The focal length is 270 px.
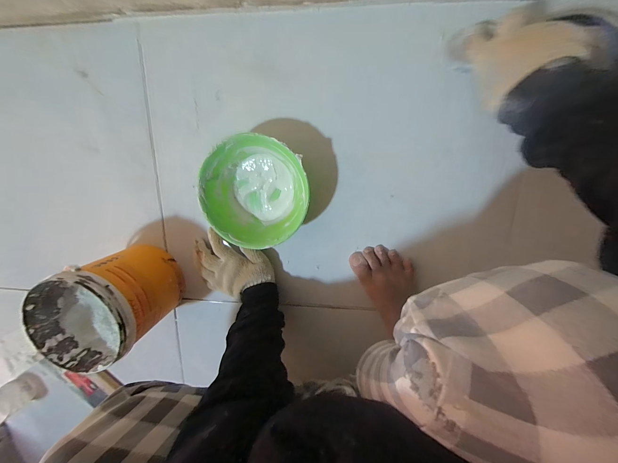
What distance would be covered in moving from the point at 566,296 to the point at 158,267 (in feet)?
1.720

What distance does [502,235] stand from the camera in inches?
17.14

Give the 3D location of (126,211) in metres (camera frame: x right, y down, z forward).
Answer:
(-0.907, -0.097, 1.332)

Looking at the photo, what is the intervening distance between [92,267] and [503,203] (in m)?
0.644

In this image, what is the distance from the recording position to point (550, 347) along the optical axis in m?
0.121

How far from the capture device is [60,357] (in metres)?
0.408

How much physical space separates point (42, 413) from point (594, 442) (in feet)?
3.339

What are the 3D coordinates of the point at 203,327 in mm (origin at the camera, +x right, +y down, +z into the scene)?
(-235, 214, 597)

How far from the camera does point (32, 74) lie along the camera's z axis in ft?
1.708

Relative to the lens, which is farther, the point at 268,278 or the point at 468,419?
the point at 268,278

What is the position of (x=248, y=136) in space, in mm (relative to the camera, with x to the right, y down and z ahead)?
(-85, -135, 379)

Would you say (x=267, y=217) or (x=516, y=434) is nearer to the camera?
(x=516, y=434)

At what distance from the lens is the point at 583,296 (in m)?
0.129

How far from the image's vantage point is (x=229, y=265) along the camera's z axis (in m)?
0.463

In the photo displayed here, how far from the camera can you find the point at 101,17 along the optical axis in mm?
419

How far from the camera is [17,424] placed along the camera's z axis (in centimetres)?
65.0

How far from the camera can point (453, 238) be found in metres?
0.444

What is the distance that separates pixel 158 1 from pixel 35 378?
839mm

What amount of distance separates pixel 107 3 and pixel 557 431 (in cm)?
62.3

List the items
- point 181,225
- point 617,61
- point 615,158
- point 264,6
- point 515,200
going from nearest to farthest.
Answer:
point 615,158 < point 617,61 < point 264,6 < point 515,200 < point 181,225

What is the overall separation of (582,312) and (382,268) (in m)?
0.330

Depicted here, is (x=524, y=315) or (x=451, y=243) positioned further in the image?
(x=451, y=243)

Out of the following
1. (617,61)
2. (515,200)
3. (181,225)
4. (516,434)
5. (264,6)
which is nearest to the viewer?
(516,434)
